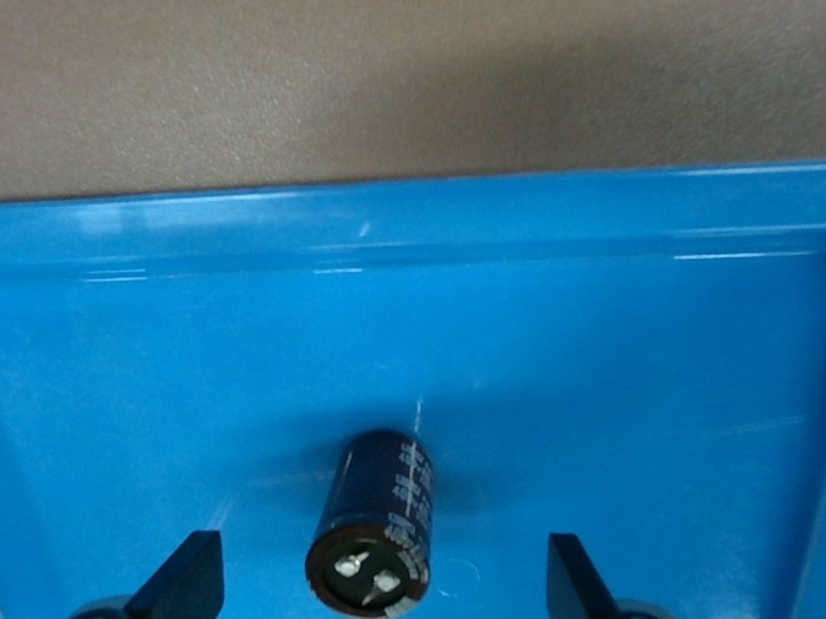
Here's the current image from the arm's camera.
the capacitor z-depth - 0.124 meters
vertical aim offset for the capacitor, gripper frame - up 0.027 meters
